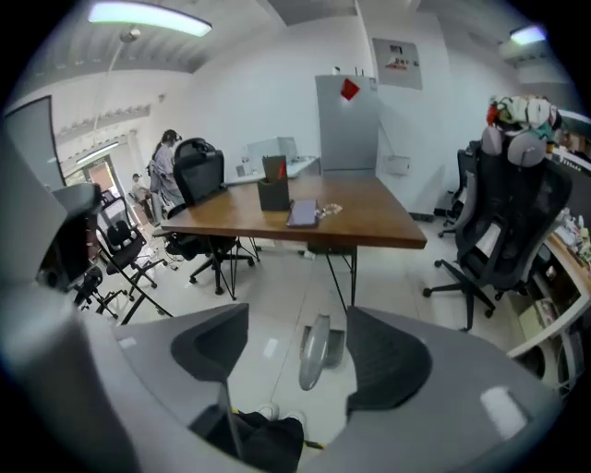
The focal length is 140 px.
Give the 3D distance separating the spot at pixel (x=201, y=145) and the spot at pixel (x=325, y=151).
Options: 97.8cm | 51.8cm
97.8cm
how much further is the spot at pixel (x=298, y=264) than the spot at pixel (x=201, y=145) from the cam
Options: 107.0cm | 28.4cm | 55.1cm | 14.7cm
55.1cm
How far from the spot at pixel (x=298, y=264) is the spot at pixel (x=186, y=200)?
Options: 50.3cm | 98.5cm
98.5cm
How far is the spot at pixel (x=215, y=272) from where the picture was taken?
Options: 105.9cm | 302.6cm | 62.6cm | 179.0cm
105.9cm
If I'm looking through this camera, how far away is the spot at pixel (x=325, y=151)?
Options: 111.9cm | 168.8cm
111.9cm
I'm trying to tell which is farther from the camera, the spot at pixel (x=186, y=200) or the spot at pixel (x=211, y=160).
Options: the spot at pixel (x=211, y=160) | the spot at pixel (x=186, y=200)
the spot at pixel (x=211, y=160)
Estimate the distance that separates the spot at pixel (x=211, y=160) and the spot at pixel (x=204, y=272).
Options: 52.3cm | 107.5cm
107.5cm
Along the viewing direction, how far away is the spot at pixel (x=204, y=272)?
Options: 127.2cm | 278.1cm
127.2cm
